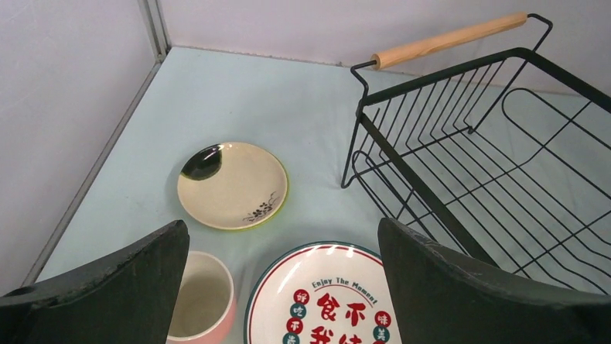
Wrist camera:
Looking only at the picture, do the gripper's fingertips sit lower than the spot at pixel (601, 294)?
No.

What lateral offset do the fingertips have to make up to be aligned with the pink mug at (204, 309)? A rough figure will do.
Approximately 9 cm left.

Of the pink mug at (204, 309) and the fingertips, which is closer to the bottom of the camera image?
The pink mug at (204, 309) is nearer the bottom of the camera image than the fingertips.

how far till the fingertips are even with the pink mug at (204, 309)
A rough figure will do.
About 5 cm along the axis.

